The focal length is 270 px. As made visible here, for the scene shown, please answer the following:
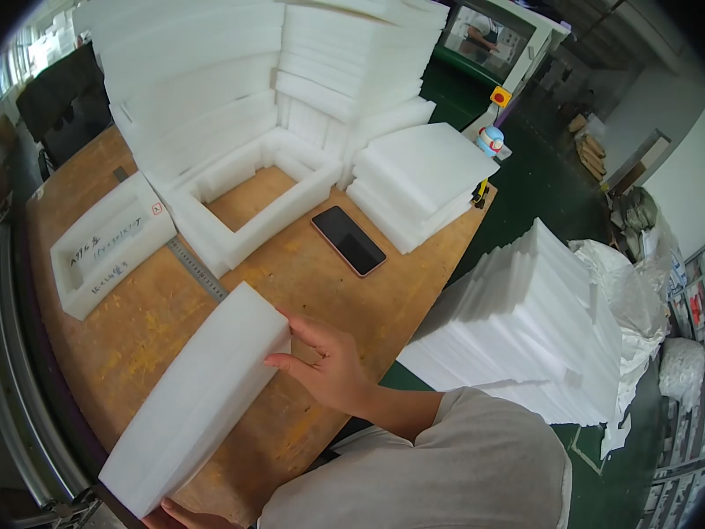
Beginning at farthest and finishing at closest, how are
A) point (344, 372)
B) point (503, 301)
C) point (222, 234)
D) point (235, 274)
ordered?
point (503, 301) > point (235, 274) > point (222, 234) > point (344, 372)

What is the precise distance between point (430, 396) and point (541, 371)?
496mm

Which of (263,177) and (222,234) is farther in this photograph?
(263,177)

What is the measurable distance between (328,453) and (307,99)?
2.195 feet

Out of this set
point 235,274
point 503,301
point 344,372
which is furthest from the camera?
point 503,301

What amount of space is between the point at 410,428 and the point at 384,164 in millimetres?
456

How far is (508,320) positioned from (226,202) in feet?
2.253

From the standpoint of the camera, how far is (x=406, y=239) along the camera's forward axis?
54.3 cm

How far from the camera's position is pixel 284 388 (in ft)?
1.311

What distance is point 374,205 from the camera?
1.806 feet

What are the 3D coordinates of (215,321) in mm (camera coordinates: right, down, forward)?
(-136, 55, 240)

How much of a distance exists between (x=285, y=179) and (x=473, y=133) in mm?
611

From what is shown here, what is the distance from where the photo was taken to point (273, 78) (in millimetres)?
441

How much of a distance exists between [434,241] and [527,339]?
1.088 ft

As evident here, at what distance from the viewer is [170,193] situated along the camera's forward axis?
0.430 meters

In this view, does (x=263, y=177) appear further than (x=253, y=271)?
Yes

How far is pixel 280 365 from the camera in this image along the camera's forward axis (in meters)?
0.264

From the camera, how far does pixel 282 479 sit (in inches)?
12.39

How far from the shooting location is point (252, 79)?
41.3 cm

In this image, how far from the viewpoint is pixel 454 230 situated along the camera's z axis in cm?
65.1

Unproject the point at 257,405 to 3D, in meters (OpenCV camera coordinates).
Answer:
(-0.152, 0.222, 0.370)

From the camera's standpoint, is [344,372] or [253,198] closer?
[344,372]

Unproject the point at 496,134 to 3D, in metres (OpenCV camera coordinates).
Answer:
(0.412, -0.378, 0.635)
